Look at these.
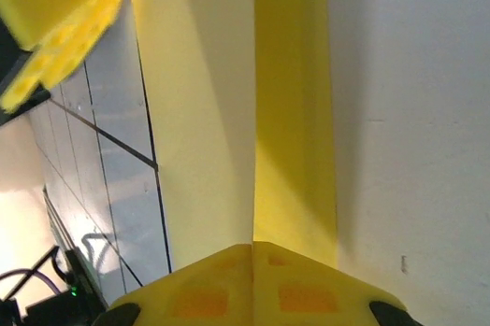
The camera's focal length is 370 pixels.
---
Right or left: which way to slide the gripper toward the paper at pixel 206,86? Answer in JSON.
{"estimate": "left"}
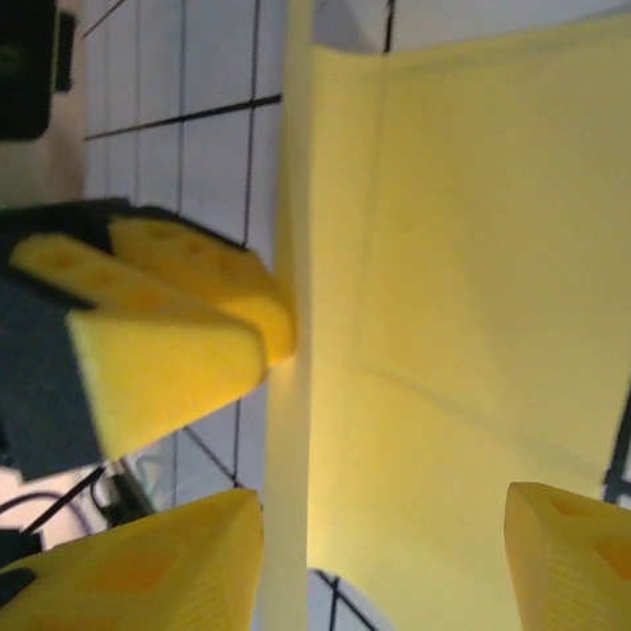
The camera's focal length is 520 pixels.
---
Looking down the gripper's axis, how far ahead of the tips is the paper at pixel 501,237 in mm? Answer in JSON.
{"estimate_mm": 69}
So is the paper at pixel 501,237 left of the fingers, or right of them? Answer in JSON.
{"estimate": "right"}
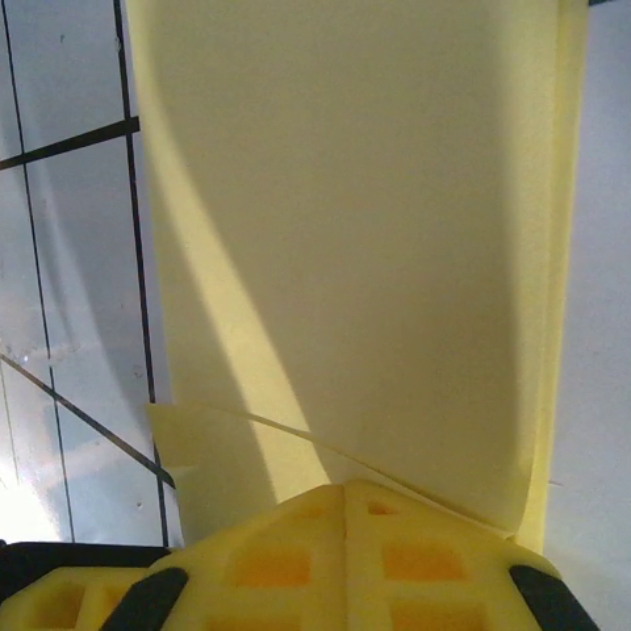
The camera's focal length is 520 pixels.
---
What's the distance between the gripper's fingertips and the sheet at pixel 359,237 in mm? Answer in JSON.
{"estimate_mm": 49}
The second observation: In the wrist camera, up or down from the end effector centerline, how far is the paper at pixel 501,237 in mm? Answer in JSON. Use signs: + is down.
{"down_mm": -30}
